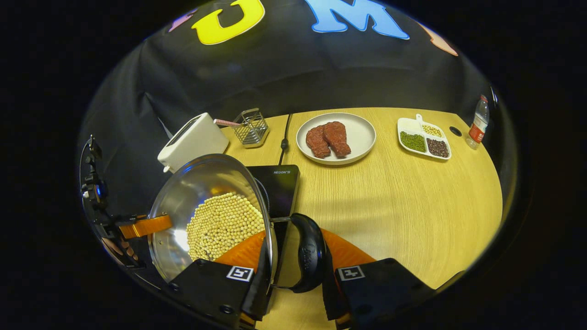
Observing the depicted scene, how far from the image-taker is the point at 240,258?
8.0 cm

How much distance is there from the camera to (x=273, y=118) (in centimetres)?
54.4

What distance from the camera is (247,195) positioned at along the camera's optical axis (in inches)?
7.83

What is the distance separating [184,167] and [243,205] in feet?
0.436

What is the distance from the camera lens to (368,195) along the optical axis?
0.254 m

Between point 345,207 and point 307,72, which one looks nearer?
point 345,207

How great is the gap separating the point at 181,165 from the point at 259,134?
25.1 centimetres

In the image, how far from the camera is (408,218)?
19.3cm

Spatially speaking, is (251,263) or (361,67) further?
(361,67)

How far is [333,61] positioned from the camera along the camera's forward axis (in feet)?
1.123

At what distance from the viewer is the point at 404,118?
1.111ft

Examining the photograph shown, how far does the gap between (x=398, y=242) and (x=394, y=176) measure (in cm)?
15.4

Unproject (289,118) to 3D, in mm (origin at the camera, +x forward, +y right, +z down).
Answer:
(492, -19, -201)

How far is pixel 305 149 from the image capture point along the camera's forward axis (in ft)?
1.185

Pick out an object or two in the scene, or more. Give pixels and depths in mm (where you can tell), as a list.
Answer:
- wooden table [390, 206]: 224 mm
- pot [202, 183]: 221 mm
- black induction cooktop [280, 183]: 265 mm
- bottle [478, 121]
- divided dish [424, 143]

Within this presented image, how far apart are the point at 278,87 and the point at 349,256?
555mm

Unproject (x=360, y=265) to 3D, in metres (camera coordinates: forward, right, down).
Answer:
(0.063, 0.039, 0.065)

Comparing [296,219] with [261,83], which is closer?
[296,219]
